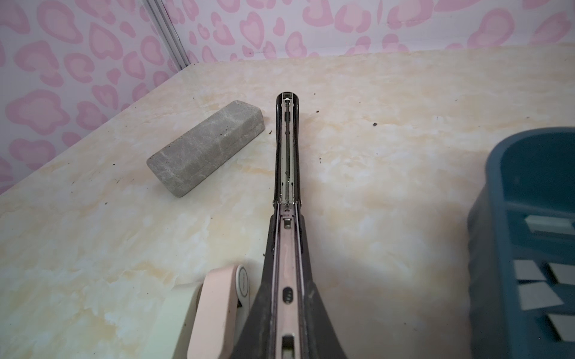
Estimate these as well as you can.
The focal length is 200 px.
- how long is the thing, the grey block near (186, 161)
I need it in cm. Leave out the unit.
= 15.5
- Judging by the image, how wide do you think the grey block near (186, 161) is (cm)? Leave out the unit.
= 6.7
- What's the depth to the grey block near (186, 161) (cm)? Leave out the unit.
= 24.5
